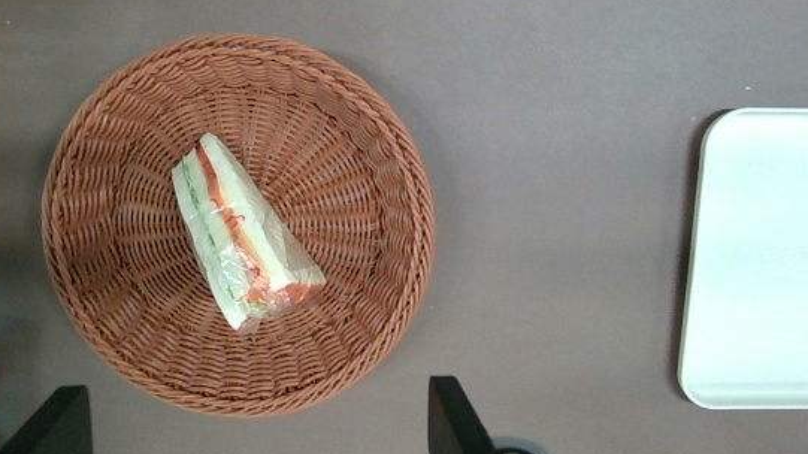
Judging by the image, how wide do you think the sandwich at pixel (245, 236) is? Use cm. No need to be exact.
6 cm
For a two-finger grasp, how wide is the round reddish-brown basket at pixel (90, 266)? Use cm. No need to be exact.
29 cm
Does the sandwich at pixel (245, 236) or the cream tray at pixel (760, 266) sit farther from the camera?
the cream tray
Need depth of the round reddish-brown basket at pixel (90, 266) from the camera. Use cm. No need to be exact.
46 cm
